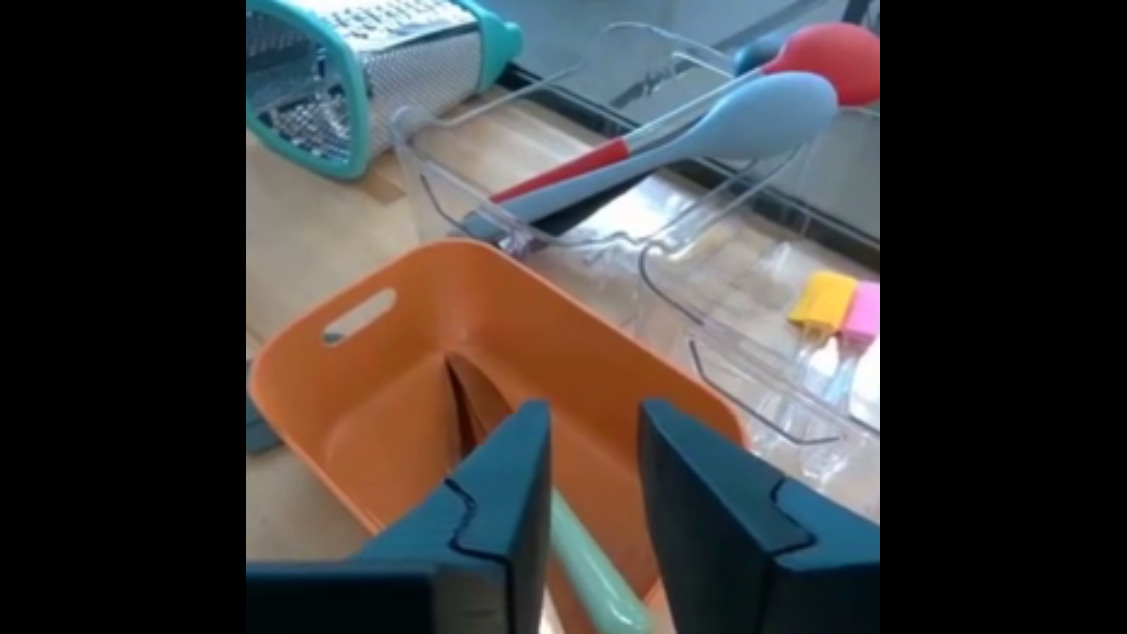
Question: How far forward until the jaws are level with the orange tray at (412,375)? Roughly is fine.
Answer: 243 millimetres

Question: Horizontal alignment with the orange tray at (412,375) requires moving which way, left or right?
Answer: left

